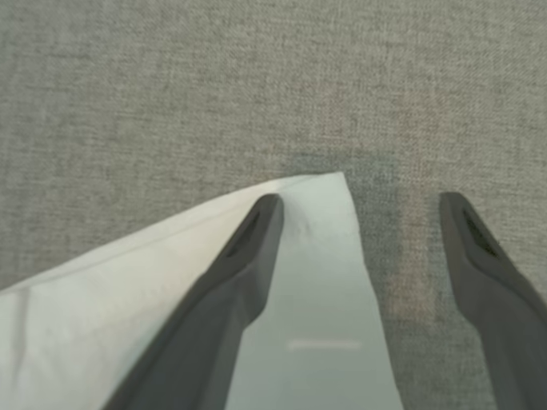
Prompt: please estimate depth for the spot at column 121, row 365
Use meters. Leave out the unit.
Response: 0.107

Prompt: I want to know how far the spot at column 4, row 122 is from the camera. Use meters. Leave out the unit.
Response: 0.117

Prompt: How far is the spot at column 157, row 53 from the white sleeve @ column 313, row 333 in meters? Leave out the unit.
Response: 0.089

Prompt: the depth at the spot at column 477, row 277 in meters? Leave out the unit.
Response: 0.076

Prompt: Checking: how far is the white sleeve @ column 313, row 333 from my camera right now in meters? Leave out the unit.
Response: 0.109

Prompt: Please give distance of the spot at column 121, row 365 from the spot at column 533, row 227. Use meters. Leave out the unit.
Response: 0.117

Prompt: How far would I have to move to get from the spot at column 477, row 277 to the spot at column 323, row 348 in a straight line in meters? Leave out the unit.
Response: 0.050

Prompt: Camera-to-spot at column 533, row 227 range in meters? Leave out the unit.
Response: 0.106

